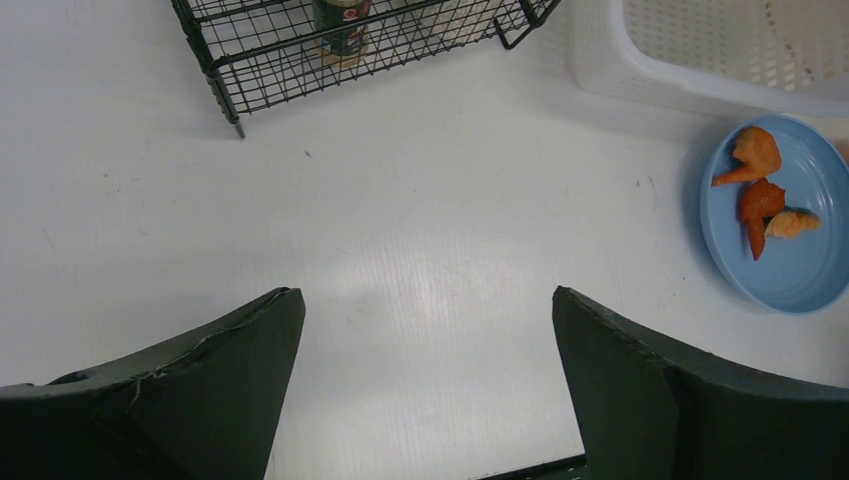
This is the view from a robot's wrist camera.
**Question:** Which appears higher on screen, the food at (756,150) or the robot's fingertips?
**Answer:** the food at (756,150)

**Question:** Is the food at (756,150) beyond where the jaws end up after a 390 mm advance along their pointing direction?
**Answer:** nope

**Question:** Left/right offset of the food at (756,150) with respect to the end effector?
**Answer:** 319 mm to the right

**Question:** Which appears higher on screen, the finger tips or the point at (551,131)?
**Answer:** the point at (551,131)

